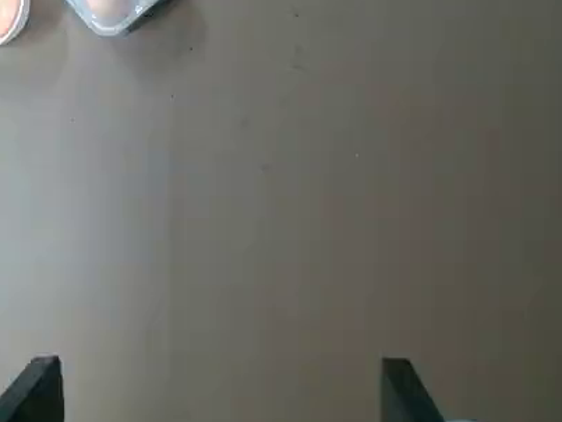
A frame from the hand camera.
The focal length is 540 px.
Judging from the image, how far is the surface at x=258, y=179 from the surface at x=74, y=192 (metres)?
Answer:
Estimated: 0.212 metres.
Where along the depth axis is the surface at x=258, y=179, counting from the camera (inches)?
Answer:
Looks like 24.3 inches.
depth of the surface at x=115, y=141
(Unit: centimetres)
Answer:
The depth is 60.1 centimetres.
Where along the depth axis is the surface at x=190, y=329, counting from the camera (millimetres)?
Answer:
Its depth is about 647 millimetres.
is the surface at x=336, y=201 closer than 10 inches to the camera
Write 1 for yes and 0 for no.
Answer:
0
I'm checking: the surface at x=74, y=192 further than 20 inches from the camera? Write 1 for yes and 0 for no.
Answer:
1
